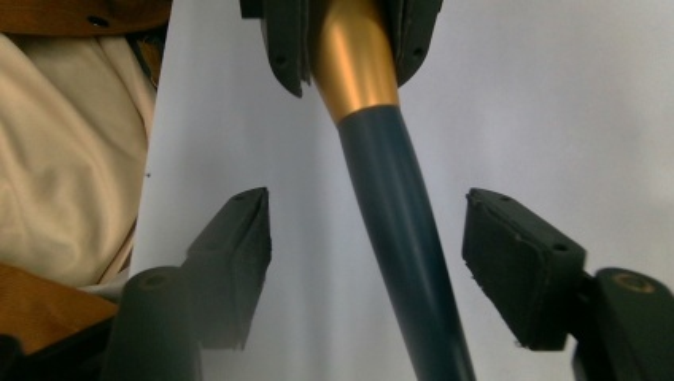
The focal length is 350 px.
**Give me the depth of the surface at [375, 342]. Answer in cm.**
16.6

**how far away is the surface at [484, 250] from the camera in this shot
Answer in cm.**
8.5

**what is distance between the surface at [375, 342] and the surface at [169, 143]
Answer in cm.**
14.4

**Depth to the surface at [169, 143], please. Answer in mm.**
177

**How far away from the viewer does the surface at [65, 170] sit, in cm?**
21.7

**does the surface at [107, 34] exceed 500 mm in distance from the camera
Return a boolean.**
false

